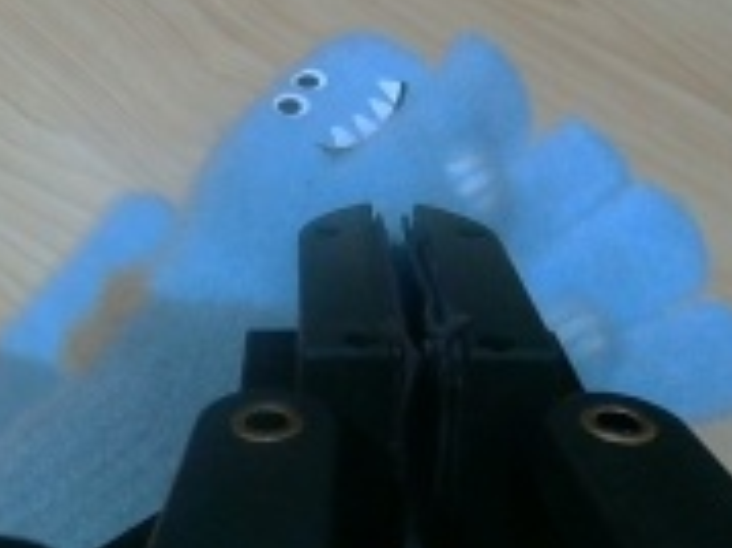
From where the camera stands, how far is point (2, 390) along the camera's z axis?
0.713 ft

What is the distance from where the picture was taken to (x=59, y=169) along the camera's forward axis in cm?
25.5

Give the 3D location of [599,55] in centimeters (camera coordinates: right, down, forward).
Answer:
(7.8, -7.4, 30.2)

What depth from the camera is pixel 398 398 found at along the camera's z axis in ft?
0.265

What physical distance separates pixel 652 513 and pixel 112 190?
21.5cm

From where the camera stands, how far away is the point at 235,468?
0.225 feet

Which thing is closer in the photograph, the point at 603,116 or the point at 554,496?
the point at 554,496

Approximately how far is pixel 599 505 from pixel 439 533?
2.2cm

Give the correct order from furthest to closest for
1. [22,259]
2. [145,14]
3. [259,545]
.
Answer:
[145,14], [22,259], [259,545]

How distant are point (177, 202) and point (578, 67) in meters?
0.141

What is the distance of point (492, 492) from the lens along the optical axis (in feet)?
0.267

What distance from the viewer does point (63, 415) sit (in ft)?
0.682

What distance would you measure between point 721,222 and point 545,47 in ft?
0.267

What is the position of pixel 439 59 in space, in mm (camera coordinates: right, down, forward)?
(24, -71, 292)

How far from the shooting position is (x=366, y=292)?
9.2 cm

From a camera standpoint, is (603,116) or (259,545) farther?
(603,116)

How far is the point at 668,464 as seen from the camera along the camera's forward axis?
2.76 inches

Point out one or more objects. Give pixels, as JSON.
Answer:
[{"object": "lifted glove", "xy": [398, 194]}]
